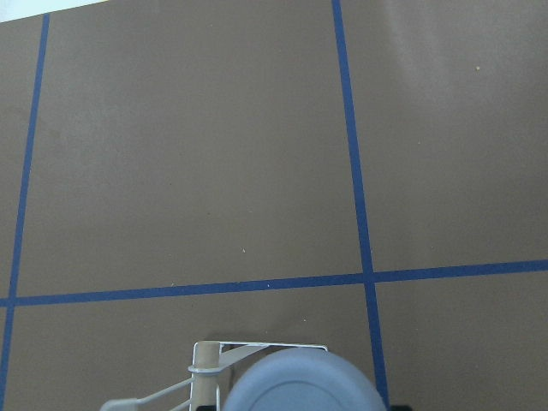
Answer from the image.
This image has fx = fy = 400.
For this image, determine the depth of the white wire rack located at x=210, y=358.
9.0 inches

